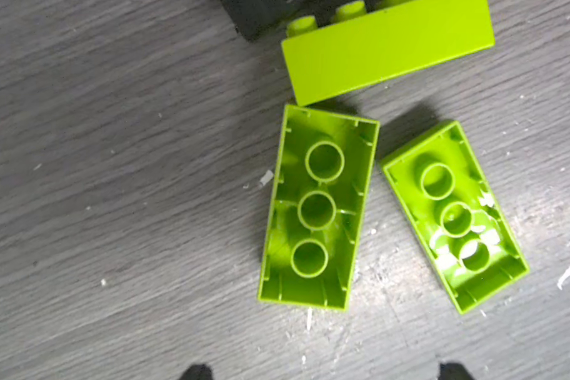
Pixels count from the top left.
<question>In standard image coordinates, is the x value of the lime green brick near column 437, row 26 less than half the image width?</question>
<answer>no</answer>
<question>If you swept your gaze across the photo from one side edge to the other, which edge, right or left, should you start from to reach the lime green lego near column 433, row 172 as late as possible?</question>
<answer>left</answer>
